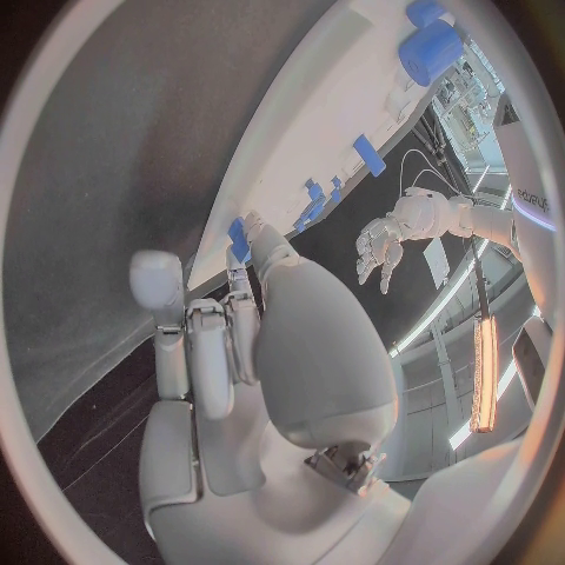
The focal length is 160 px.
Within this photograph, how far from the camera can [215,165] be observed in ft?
0.240

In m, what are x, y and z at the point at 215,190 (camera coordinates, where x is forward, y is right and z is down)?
(0.090, -0.039, -0.047)

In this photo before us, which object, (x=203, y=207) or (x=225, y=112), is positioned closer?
(x=225, y=112)

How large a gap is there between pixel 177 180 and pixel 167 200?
0.035 feet

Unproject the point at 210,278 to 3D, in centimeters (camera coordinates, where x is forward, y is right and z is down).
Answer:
(20.7, -9.3, -0.4)

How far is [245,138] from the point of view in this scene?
0.226ft

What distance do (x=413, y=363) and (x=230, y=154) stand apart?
10.917ft

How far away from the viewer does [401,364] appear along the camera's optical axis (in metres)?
2.129

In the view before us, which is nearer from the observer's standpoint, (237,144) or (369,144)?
(237,144)

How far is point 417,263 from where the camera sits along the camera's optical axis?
0.931m

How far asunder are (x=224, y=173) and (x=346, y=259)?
1.089 m

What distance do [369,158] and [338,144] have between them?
0.041m

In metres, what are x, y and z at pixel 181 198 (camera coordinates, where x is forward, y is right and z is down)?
(0.072, -0.052, -0.036)

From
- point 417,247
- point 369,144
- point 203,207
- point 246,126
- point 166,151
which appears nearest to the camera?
point 166,151

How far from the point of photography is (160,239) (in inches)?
3.20

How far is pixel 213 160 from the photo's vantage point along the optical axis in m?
0.069

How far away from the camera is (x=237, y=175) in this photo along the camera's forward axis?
0.082 meters

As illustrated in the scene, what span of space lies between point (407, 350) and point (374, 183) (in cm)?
268.1

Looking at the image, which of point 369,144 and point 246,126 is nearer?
point 246,126

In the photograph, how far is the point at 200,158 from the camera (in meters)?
0.062

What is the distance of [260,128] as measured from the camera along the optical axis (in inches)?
2.52

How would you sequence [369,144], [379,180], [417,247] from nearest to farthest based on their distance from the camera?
[369,144]
[379,180]
[417,247]

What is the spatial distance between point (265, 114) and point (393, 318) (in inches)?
52.82
